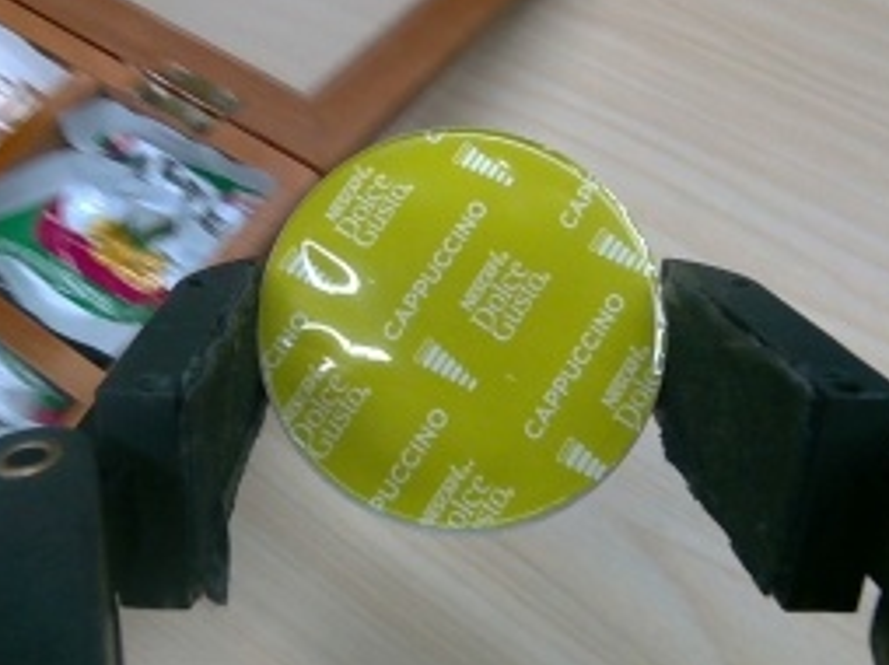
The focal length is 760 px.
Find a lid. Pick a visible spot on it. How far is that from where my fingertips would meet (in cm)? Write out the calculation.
Where the fingertips would meet: pixel (450, 306), depth ≈ 11.2 cm
Lid: pixel (460, 323), depth ≈ 8.8 cm
Forward = object depth - fingertip depth = 8.8 - 11.2 = -2.4 cm
Right of the fingertips ≈ -0.1 cm
Down from the fingertips ≈ 0.1 cm
Distance = √(forward² + right² + down²) = √((-2.4)² + (-0.1)² + 0.1²) = 2.4 cm
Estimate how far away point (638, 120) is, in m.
0.252
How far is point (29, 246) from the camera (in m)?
0.171
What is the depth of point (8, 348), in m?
0.155
